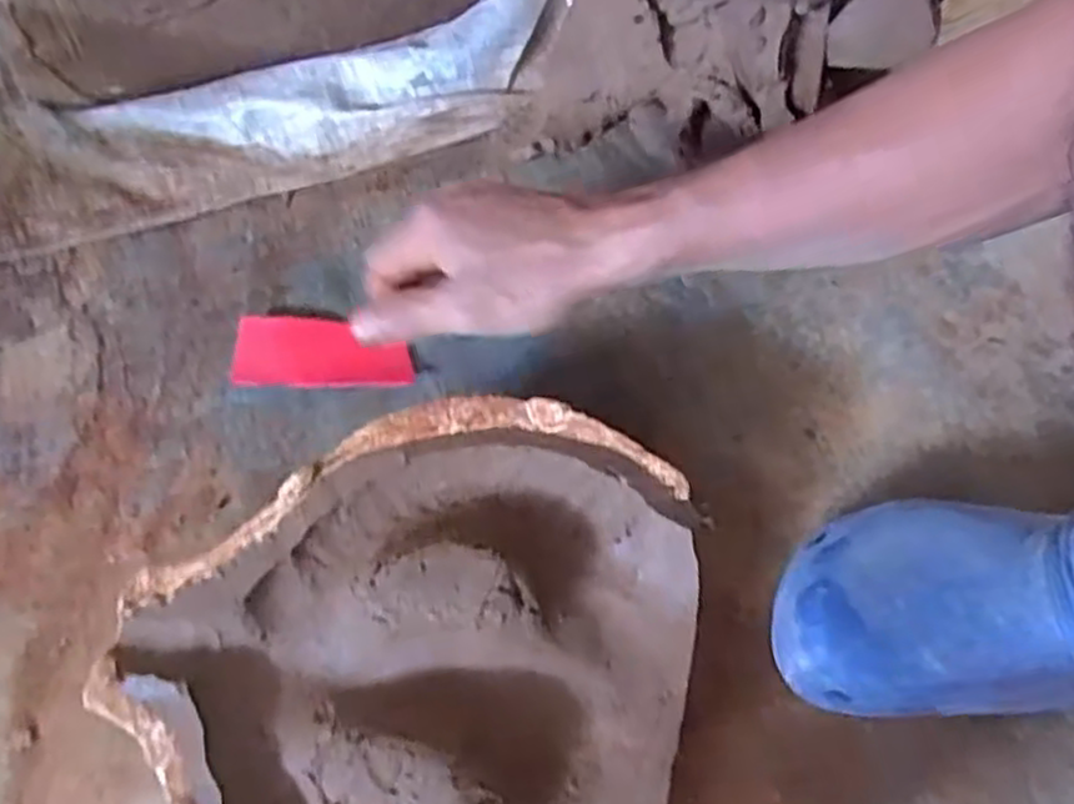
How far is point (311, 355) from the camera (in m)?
0.542
